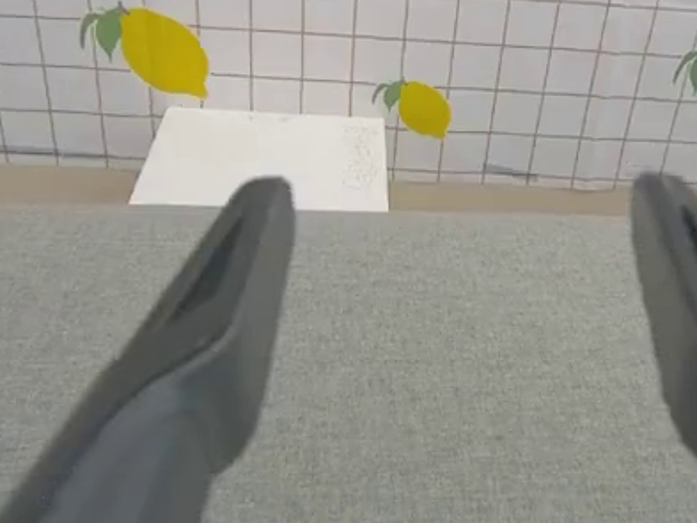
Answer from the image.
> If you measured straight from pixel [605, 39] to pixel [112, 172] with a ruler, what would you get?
around 48.7 centimeters
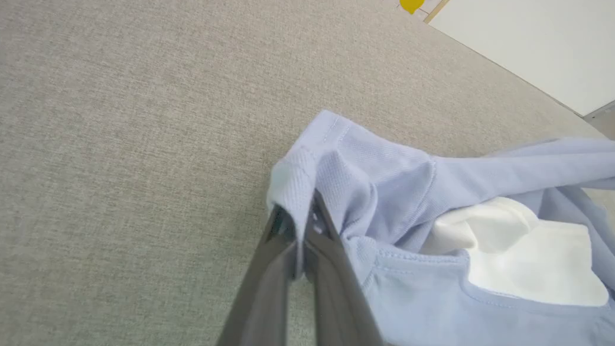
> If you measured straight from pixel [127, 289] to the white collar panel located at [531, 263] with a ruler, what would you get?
around 25.4 centimeters
